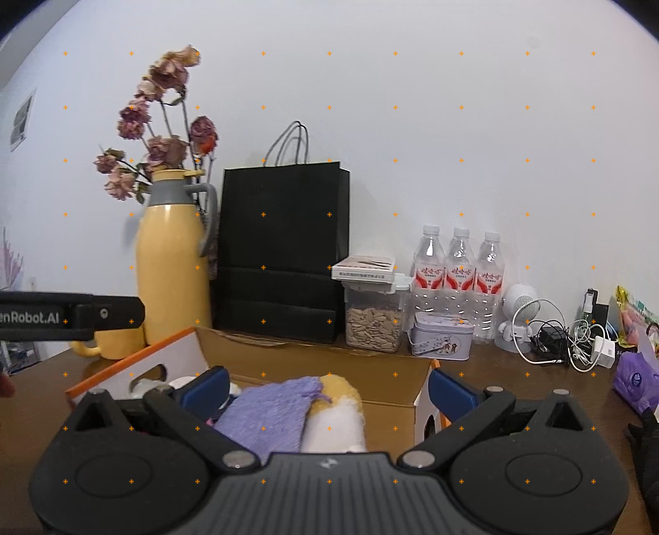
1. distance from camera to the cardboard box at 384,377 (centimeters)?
Roughly 35.4 cm.
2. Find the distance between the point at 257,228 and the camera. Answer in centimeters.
56.3 cm from the camera.
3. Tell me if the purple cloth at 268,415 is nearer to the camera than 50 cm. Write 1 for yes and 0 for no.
1
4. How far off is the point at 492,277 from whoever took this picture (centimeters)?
The camera is 53.0 cm from the point at 492,277.
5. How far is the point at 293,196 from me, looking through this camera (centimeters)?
Roughly 52.9 cm.
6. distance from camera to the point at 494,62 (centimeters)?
The camera is 45.3 cm from the point at 494,62.
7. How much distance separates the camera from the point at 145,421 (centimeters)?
The depth is 7.4 cm.
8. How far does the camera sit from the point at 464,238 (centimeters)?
55.2 cm, roughly.
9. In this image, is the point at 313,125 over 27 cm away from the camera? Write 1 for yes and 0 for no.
1
